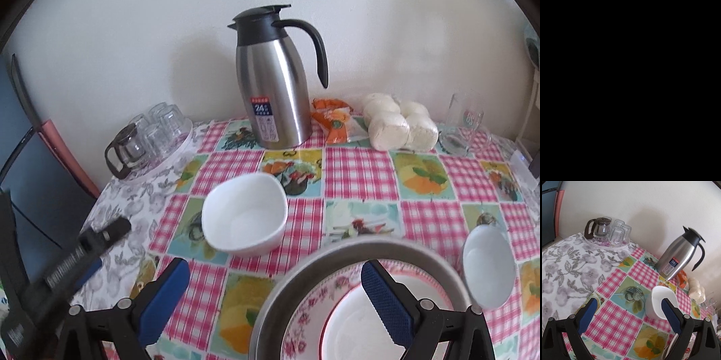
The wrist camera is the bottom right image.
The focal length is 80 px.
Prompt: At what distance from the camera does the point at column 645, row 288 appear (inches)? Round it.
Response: around 12 in

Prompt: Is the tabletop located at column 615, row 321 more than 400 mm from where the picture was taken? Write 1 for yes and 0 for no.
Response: 0

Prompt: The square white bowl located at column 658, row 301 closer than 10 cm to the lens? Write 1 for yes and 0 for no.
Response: 0

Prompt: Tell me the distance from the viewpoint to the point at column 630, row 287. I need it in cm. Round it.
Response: around 29 cm

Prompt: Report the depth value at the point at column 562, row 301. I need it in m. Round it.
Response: around 0.16 m

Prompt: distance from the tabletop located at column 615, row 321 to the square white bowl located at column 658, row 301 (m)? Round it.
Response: around 0.17 m

